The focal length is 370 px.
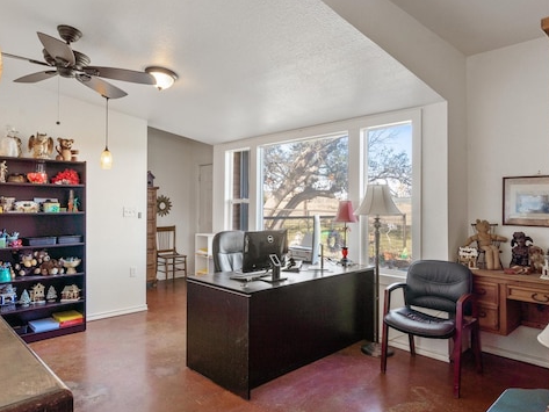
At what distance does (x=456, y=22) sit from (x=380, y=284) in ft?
8.34

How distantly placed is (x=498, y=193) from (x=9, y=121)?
5169 mm

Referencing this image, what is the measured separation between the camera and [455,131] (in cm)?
365

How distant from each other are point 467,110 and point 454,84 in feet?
1.19

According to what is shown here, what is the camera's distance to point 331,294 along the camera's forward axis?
3487mm

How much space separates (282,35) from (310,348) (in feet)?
8.48

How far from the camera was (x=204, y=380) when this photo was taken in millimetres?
2980

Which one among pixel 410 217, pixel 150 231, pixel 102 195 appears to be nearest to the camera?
pixel 410 217

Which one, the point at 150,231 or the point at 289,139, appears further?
the point at 150,231

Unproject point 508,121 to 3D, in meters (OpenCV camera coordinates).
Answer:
(2.19, -0.79, 3.58)

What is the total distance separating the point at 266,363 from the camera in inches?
113

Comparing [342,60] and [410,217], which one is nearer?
[342,60]

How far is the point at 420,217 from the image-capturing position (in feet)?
12.2

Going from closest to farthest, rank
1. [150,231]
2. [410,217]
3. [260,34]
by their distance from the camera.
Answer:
[260,34]
[410,217]
[150,231]

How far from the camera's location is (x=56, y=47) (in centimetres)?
224

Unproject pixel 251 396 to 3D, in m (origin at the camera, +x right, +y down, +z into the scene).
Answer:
(-0.18, 1.41, 2.72)

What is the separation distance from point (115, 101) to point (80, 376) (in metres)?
3.10

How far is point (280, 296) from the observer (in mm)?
2952

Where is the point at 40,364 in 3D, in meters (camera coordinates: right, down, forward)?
(-0.79, 0.54, 1.21)

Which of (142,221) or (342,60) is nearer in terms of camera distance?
(342,60)

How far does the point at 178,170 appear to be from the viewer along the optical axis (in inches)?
284

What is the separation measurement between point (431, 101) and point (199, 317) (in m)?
2.90

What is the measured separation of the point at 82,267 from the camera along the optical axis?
4.21 meters
